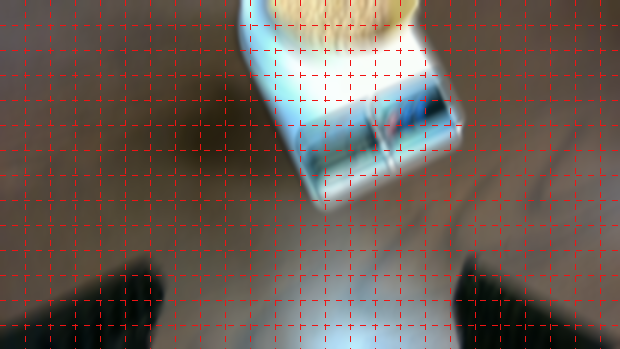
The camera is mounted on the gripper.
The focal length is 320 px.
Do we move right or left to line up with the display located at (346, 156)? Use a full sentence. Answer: Horizontally, the display located at (346, 156) is offset from the gripper to the right.
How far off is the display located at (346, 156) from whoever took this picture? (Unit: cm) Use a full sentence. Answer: The display located at (346, 156) has a depth from the camera of 27.0 centimetres.
